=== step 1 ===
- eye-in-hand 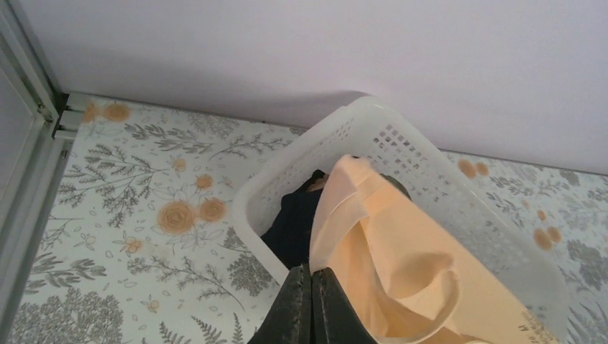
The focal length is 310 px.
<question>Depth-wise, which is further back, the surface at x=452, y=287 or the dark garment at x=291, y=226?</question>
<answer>the dark garment at x=291, y=226</answer>
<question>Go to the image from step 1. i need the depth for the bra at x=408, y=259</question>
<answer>145 mm</answer>
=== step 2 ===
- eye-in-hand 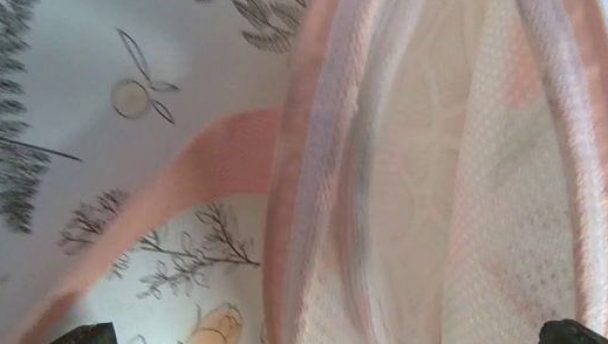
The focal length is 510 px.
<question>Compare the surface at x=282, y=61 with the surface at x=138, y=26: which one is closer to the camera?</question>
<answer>the surface at x=138, y=26</answer>
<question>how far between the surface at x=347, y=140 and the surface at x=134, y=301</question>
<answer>59 mm</answer>
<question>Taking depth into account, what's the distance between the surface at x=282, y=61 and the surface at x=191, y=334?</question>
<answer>75 mm</answer>
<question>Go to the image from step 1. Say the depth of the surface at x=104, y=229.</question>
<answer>326 mm</answer>
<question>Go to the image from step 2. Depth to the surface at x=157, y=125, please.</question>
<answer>111 mm</answer>
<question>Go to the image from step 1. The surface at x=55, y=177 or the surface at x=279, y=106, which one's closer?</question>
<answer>the surface at x=55, y=177</answer>
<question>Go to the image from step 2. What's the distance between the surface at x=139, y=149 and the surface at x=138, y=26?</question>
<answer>26 mm</answer>
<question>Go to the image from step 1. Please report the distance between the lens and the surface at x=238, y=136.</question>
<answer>434 mm</answer>
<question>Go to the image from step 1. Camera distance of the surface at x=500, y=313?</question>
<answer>163 mm</answer>
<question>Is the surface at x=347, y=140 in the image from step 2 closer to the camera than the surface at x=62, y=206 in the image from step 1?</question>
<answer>yes</answer>
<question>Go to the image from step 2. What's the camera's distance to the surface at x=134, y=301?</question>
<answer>112 mm</answer>
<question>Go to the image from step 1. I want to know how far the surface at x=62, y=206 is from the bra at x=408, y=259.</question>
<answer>351 mm</answer>
